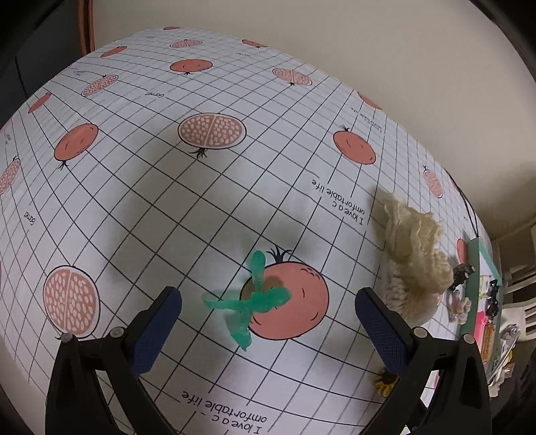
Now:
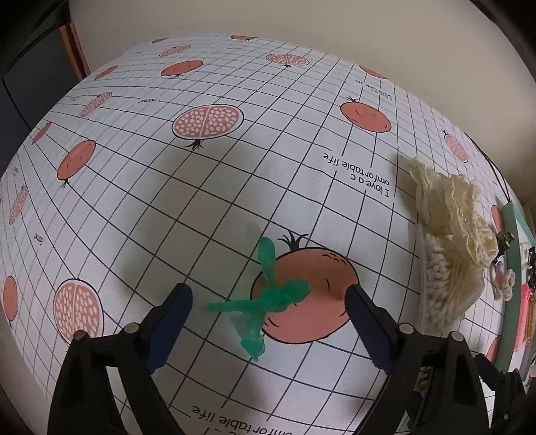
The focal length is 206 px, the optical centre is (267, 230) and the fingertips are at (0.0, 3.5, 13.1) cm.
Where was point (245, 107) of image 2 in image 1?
[248, 123]
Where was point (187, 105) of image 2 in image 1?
[194, 109]
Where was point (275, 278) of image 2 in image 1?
[262, 284]
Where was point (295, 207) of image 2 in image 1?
[283, 225]
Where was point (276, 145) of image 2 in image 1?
[272, 166]
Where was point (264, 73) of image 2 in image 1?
[269, 88]
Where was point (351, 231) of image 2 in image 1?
[327, 251]
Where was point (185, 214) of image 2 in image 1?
[187, 219]
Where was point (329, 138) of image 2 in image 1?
[319, 165]
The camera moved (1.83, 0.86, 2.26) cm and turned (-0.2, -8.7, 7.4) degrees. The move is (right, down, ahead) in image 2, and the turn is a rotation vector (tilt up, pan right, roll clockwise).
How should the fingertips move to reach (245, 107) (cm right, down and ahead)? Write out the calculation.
In image 1: (248, 123)
Lens distortion: significant, but it mostly cancels in the depth
Without the rotation = (248, 123) rotated by (0.2, 8.7, -7.4) degrees = (266, 124)
Shift in x = 266 − 245 = 21 px
Pixels from centre = 266 − 267 = -1 px
Depth = (focal length × move right − pixels from centre × move ahead) ÷ shift = (206 × 1.83 − (-1) × 2.26) ÷ 21 = (376.98 − (-2.26)) ÷ 21 = 379.24 ÷ 21 = 18.1 cm
Right of the camera ≈ -2.2 cm
Down from the camera ≈ -12.4 cm
Offset = (right, down, depth) − fingertips = (-2.2, -12.4, 18.1) − (0.0, 3.5, 13.1) = (-2.2, -15.9, 5.0) cm
Would the fingertips close on that exact spot? no
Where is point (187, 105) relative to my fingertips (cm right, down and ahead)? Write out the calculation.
In image 1: (194, 109)
Lens distortion: significant, but it mostly cancels in the depth
Without the rotation = (194, 109) rotated by (0.2, 8.7, -7.4) degrees = (213, 122)
Shift in x = 213 − 187 = 26 px
Pixels from centre = 213 − 267 = -54 px
Depth = (focal length × move right − pixels from centre × move ahead) ÷ shift = (206 × 1.83 − (-54) × 2.26) ÷ 26 = (376.98 − (-122.04)) ÷ 26 = 499.02 ÷ 26 = 19.2 cm
Right of the camera ≈ -9.2 cm
Down from the camera ≈ -14.4 cm
Offset = (right, down, depth) − fingertips = (-9.2, -14.4, 19.2) − (0.0, 3.5, 13.1) = (-9.2, -17.9, 6.1) cm
Would the fingertips close on that exact spot? no
